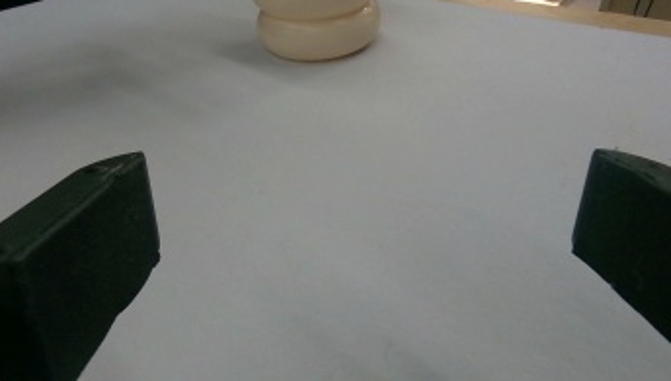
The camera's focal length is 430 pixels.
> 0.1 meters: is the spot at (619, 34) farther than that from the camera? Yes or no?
Yes
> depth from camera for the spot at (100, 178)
~0.08 meters
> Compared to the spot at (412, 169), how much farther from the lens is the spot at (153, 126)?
~0.05 meters
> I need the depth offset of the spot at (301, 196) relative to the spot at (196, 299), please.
~0.04 meters
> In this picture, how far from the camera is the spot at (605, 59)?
~0.30 meters
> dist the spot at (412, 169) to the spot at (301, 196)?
~0.06 meters
